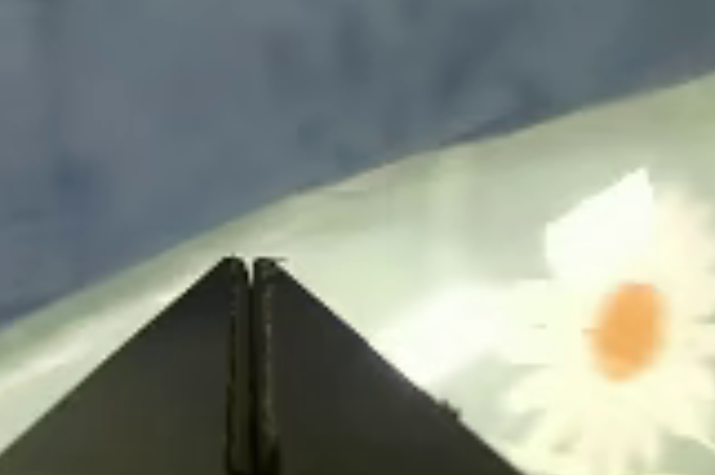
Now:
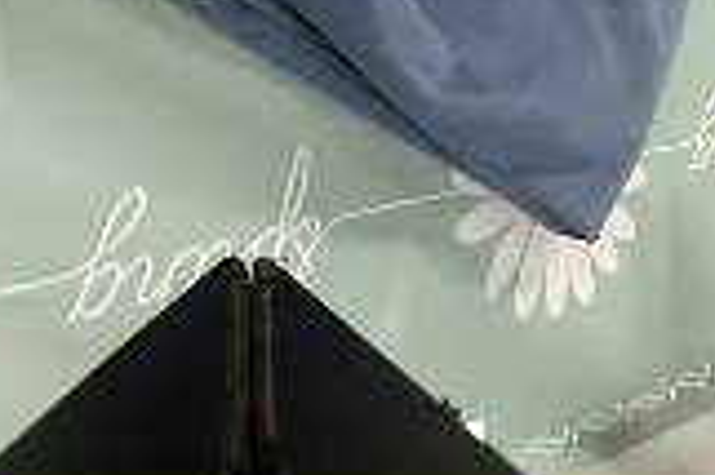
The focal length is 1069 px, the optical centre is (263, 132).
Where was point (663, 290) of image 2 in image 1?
out of view
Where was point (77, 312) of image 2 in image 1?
out of view
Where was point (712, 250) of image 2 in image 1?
out of view
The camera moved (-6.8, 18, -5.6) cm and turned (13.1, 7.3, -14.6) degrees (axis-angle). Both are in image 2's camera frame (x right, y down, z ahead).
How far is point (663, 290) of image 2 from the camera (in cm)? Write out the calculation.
Match in image 1: out of view, so can't triangulate
Depth by eye ≈ 49.4 cm
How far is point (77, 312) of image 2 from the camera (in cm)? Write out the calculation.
Match in image 1: out of view, so can't triangulate
Depth by eye ≈ 32.3 cm
